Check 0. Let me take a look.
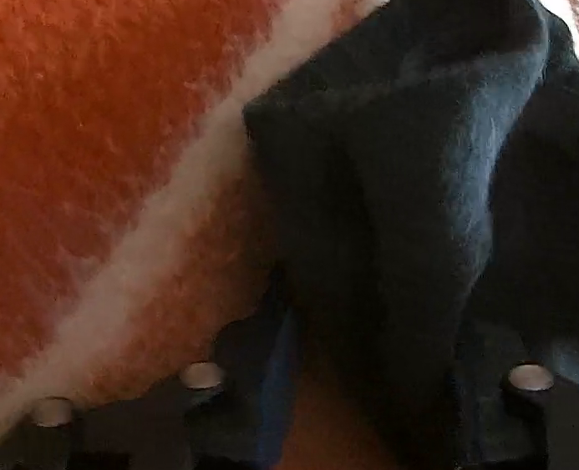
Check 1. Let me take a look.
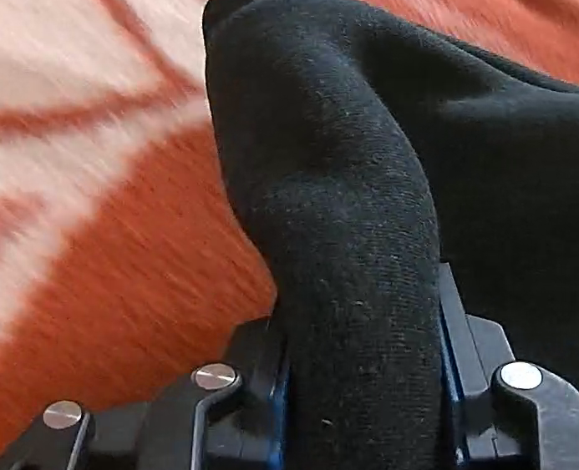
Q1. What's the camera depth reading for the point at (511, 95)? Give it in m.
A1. 0.138

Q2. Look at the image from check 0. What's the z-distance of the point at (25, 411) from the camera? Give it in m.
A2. 0.085

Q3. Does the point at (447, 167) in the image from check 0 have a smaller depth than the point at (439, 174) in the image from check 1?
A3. yes

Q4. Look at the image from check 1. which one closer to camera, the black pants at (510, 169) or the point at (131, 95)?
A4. black pants at (510, 169)

